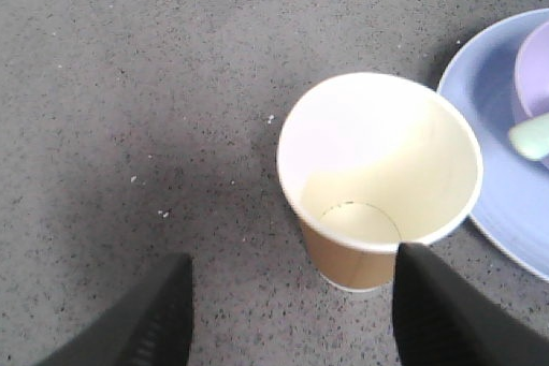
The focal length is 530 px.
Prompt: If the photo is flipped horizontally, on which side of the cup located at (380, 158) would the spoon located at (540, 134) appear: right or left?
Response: left

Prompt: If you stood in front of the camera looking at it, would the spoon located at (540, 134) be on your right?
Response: no

